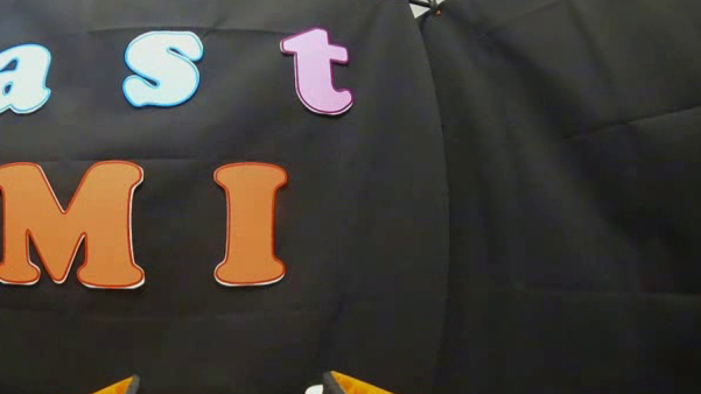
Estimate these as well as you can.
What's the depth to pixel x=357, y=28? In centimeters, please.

104.3

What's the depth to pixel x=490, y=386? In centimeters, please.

79.0

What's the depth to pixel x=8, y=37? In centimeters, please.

58.7

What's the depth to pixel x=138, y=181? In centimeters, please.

70.1

